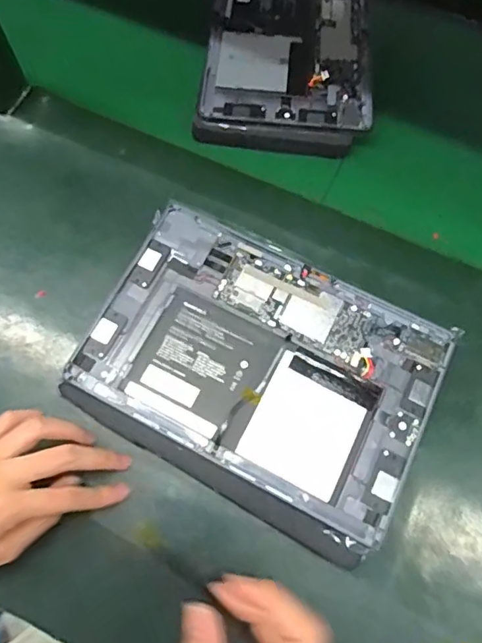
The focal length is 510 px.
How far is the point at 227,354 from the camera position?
15.44 inches

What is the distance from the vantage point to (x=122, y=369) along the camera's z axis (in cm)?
39.2

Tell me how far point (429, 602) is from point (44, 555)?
276 mm

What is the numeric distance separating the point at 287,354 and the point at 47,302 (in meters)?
0.21

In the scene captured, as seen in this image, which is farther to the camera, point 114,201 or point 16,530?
point 114,201

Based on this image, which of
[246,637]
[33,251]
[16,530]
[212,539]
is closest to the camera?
[246,637]

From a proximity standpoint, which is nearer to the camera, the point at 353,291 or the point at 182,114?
the point at 353,291

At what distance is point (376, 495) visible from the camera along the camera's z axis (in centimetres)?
36.4

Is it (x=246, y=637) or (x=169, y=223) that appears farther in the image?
(x=169, y=223)

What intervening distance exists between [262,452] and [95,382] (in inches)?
5.26

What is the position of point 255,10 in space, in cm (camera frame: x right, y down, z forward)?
(1.6, -33.2, 51.6)

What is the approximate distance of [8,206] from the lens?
0.46 meters

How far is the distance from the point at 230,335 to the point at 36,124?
0.29 metres

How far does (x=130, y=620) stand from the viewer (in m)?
0.38

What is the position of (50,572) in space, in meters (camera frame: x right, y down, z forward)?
(-0.136, 0.177, 0.384)

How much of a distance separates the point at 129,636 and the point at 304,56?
1.727 ft

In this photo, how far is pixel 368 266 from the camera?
1.459 ft

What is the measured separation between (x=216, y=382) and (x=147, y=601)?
160 mm

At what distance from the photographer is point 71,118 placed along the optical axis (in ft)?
1.58

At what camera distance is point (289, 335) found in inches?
15.61

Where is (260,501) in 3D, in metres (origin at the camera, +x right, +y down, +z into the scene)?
(0.014, 0.123, 0.366)

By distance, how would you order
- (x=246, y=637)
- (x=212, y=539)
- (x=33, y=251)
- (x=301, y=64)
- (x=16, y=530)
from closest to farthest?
(x=246, y=637) → (x=16, y=530) → (x=212, y=539) → (x=33, y=251) → (x=301, y=64)

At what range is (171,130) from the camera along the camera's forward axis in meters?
0.55
